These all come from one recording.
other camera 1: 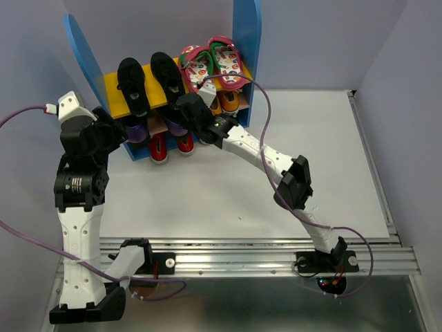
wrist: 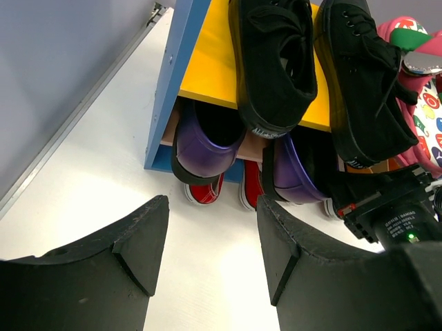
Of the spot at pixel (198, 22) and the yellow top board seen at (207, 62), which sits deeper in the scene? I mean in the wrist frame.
yellow top board seen at (207, 62)
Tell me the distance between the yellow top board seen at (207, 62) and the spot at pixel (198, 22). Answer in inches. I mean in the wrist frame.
3.8
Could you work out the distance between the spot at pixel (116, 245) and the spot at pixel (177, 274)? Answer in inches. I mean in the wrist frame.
16.8
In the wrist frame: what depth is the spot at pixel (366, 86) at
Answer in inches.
11.1
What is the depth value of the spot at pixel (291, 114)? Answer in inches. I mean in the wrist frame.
9.5
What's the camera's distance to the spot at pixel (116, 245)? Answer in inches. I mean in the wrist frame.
3.1
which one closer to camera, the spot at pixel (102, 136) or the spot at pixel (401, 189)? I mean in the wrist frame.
spot at pixel (401, 189)
